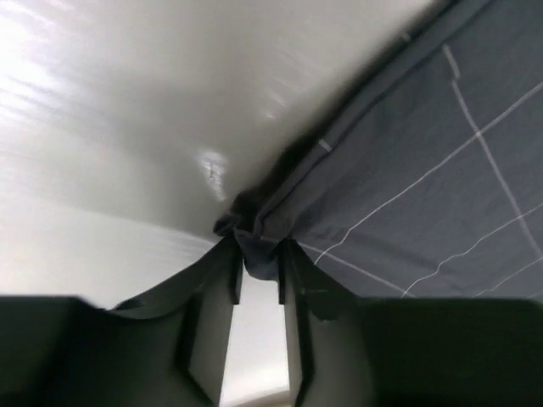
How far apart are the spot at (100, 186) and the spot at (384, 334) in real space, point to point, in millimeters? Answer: 104 mm
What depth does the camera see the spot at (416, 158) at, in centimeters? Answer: 14.5 cm
